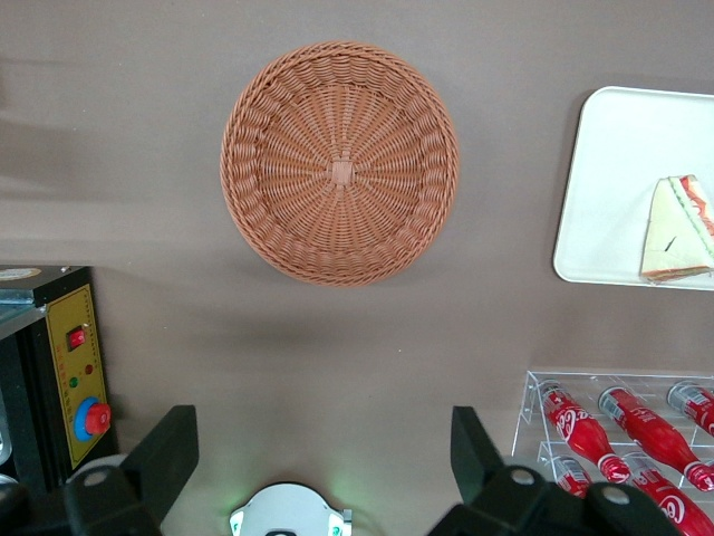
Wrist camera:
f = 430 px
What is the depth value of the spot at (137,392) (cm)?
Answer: 66.7
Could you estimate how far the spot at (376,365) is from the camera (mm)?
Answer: 667
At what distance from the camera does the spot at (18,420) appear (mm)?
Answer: 518
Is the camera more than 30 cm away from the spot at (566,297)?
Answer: Yes.
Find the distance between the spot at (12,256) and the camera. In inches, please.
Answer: 23.8
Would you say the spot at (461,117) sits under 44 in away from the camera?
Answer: Yes.
